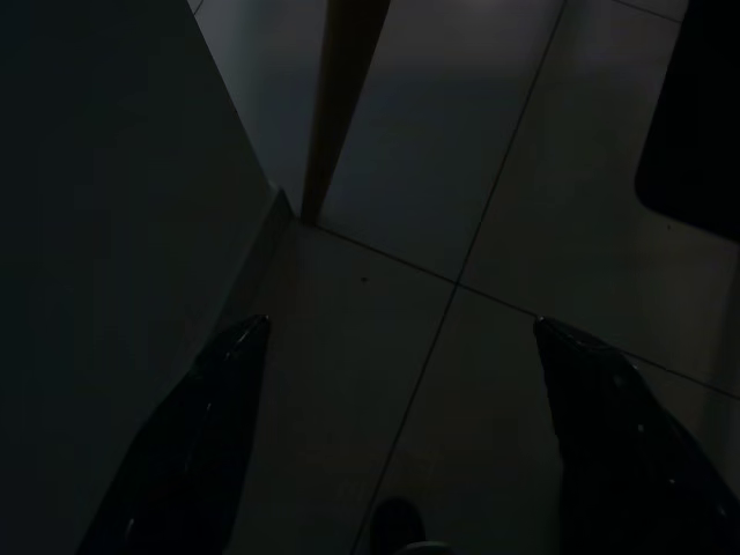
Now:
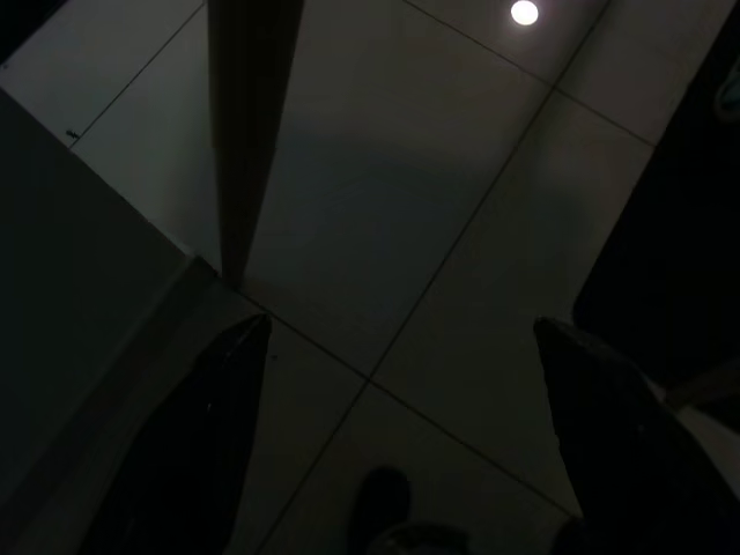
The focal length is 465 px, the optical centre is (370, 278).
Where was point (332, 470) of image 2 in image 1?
[441, 369]
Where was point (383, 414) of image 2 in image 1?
[477, 311]
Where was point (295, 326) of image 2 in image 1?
[378, 247]
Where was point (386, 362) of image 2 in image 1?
[469, 264]
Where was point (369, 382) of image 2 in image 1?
[458, 285]
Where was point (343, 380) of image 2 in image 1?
[434, 288]
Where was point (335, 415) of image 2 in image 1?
[433, 320]
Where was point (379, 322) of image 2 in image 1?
[455, 229]
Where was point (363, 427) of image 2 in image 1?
[461, 326]
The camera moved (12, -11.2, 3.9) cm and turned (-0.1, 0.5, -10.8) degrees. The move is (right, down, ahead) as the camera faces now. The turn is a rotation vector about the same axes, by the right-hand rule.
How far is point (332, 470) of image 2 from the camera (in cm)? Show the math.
In image 1: (441, 369)
Lens distortion: small
Corrected for the turn = (441, 369) rotated by (0.1, -0.5, 10.8) degrees = (419, 379)
Shift in y = 379 - 470 = -91 px
Pixels from centre = 379 - 278 = 101 px
Depth = (focal length * move down - pixels from centre * move ahead) / shift = (465 * (-11.2) - 101 * 3.9) / (-91) = (-5208 - 393.9) / (-91) = -5601.9 / (-91) = 61.6 cm
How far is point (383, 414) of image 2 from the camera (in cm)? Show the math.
In image 1: (477, 311)
Lens distortion: small
Corrected for the turn = (477, 311) rotated by (0.1, -0.5, 10.8) degrees = (465, 329)
Shift in y = 329 - 414 = -85 px
Pixels from centre = 329 - 278 = 51 px
Depth = (focal length * move down - pixels from centre * move ahead) / shift = (465 * (-11.2) - 51 * 3.9) / (-85) = (-5208 - 198.9) / (-85) = -5406.9 / (-85) = 63.6 cm
